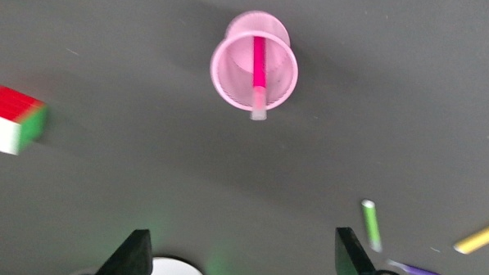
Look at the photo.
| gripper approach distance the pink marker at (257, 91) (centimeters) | 18.3 |
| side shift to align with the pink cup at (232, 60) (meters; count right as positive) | -0.030 |
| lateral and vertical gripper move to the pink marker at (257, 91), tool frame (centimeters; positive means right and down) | 0.2, -8.7 |
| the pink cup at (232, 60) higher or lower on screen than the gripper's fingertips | higher |
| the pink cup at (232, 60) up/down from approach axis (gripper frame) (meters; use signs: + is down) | -0.128 |
